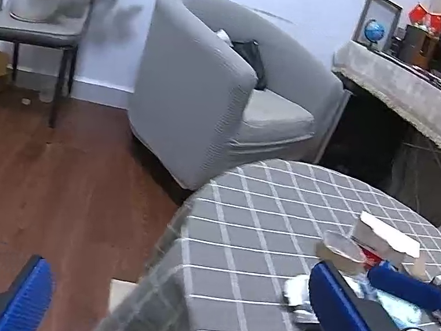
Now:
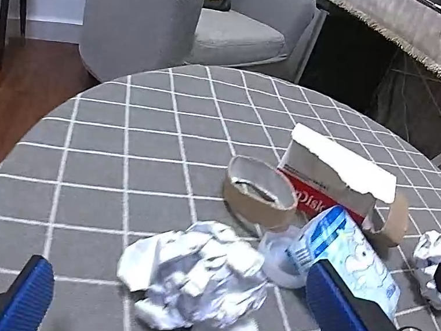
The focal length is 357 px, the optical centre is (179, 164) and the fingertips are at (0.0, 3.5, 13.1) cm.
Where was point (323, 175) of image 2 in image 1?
[374, 242]
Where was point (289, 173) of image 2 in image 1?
[354, 240]
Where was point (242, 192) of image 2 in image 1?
[335, 253]
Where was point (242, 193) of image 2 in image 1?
[335, 253]
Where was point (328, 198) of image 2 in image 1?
[376, 256]
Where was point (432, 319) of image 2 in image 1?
[439, 329]
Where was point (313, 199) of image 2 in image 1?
[367, 257]
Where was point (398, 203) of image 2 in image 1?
[421, 261]
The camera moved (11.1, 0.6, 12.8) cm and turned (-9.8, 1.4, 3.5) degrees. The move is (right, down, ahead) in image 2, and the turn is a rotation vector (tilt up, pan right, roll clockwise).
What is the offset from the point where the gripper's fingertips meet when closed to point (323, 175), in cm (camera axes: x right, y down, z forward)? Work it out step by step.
Same point in image 1: (374, 242)
Lens distortion: too large to triangulate
Depth ≈ 23.3 cm
Right of the camera ≈ 10.0 cm
Down from the camera ≈ 0.8 cm
From the fingertips = (right, down, depth) - fingertips = (10.0, 0.8, 23.3) - (0.0, 3.5, 13.1) = (10.0, -2.7, 10.2) cm
Is that point where the fingertips would close? no
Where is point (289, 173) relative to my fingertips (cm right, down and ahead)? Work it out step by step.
Same point in image 1: (354, 240)
Lens distortion: too large to triangulate
Depth ≈ 24.4 cm
Right of the camera ≈ 7.8 cm
Down from the camera ≈ 0.6 cm
From the fingertips = (right, down, depth) - fingertips = (7.8, 0.6, 24.4) - (0.0, 3.5, 13.1) = (7.8, -2.9, 11.3) cm
Is that point where the fingertips would close? no
